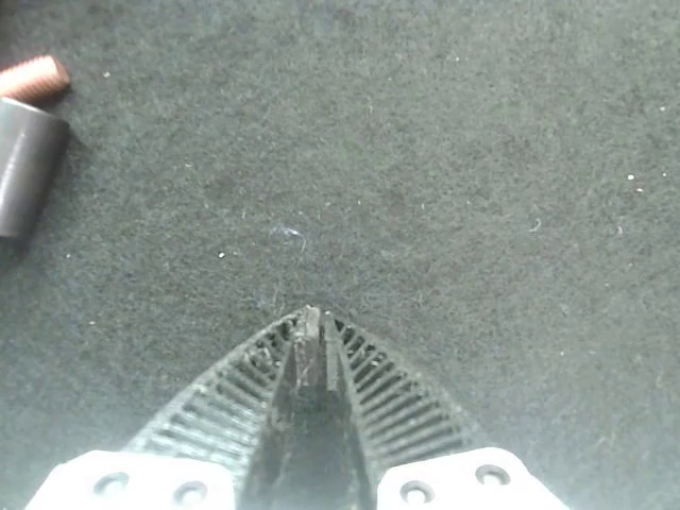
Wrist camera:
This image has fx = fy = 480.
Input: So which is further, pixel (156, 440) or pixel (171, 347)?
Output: pixel (171, 347)
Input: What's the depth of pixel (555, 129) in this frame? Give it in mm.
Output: 129 mm
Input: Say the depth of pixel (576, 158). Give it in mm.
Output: 128 mm
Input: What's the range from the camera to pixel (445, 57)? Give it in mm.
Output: 132 mm
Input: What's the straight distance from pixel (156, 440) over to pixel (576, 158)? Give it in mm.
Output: 119 mm
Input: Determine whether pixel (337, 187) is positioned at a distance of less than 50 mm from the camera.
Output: no
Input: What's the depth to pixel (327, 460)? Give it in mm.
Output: 128 mm
